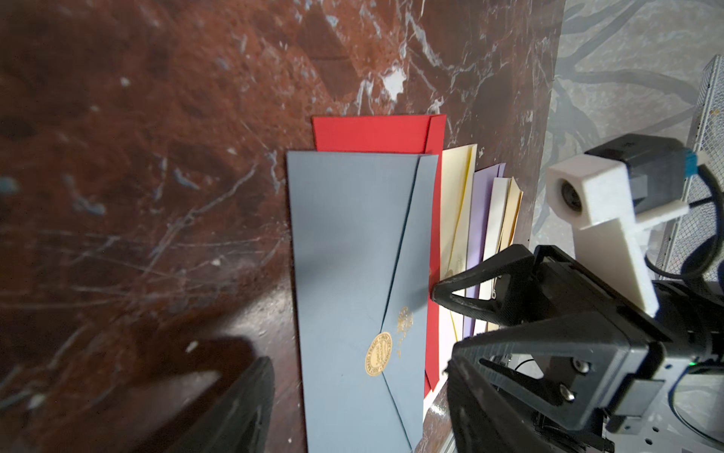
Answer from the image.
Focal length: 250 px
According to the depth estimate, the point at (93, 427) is 66 mm from the camera.
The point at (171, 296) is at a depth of 75 mm.
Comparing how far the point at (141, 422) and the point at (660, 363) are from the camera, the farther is the point at (660, 363).
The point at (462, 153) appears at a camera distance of 219 mm.
